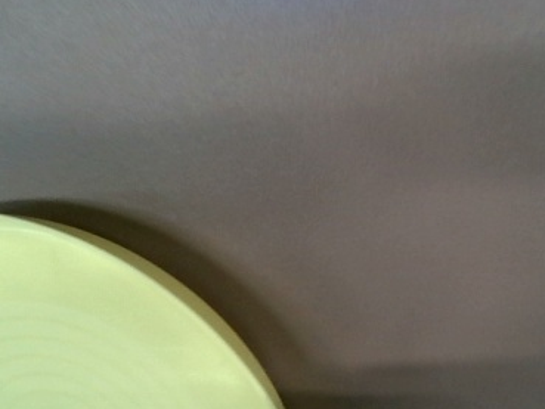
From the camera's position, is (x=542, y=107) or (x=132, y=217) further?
(x=132, y=217)

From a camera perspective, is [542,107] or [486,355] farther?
[486,355]

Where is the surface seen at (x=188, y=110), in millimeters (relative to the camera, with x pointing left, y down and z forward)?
(22, -25, 158)

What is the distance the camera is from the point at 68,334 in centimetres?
18.2

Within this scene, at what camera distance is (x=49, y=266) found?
174mm

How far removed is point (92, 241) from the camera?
0.166m

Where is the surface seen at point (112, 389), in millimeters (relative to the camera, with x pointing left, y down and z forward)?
(50, 59, 184)

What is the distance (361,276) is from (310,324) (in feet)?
0.071

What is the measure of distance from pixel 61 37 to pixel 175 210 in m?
0.053

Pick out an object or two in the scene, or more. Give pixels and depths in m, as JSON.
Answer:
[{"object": "yellow plate", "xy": [31, 396], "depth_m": 0.194}]

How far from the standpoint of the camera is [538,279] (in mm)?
145

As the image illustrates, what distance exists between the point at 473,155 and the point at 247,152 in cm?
5.9

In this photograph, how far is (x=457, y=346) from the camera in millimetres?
156

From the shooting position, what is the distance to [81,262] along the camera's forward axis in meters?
0.171

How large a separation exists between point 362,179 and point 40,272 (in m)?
0.099

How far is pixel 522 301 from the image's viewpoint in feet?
0.484

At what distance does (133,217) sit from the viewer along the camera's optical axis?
171 millimetres
